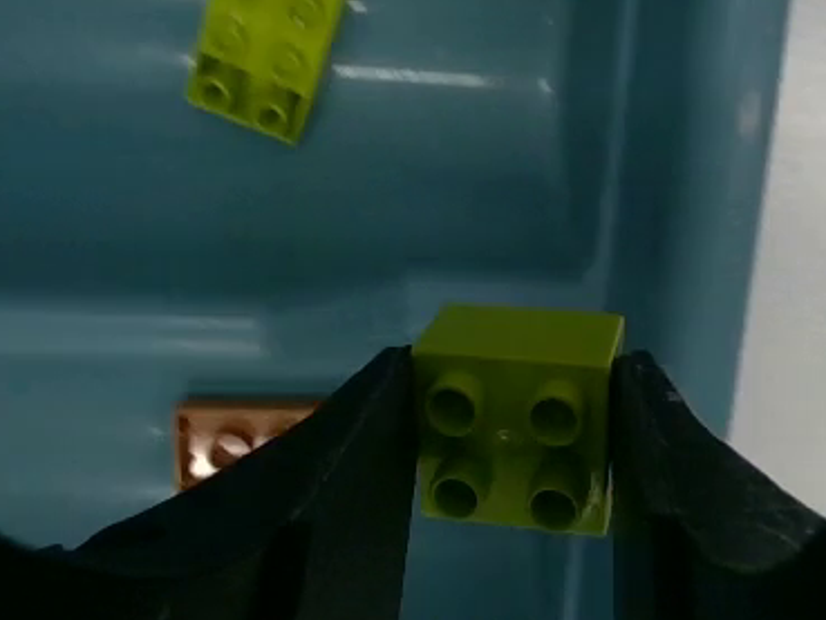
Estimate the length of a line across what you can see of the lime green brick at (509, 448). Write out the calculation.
Physical size: about 3.6 cm
Edges: (504, 525), (520, 309)
Apparent size = sqrt((520 - 504)^2 + (525 - 309)^2) = 217 px
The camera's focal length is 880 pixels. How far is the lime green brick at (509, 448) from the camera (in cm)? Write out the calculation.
Depth = focal length * physical size / apparent size = 880 * 3.6 / 217 = 14.6 cm
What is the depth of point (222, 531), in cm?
7.5
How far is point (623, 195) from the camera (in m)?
0.22
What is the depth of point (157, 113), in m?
0.24
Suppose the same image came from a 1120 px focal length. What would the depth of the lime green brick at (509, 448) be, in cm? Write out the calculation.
Depth = focal length * physical size / apparent size = 1120 * 3.6 / 217 = 18.6 cm
